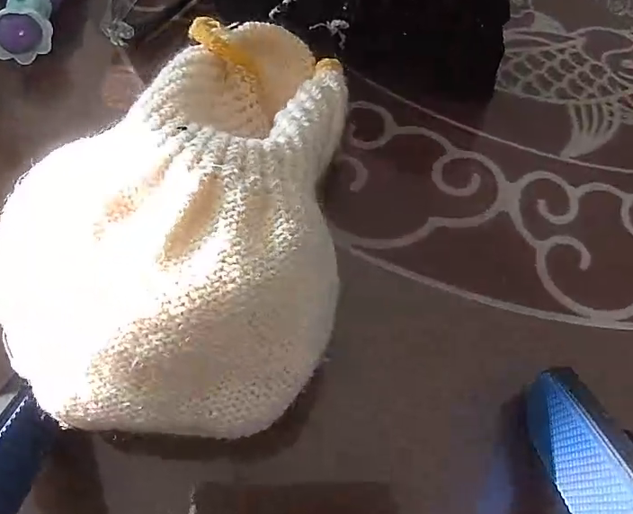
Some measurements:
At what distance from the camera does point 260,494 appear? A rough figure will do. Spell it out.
four inches

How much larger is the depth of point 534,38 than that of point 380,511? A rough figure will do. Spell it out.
three inches

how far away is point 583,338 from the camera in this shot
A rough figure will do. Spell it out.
five inches

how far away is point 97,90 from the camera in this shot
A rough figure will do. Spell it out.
six inches

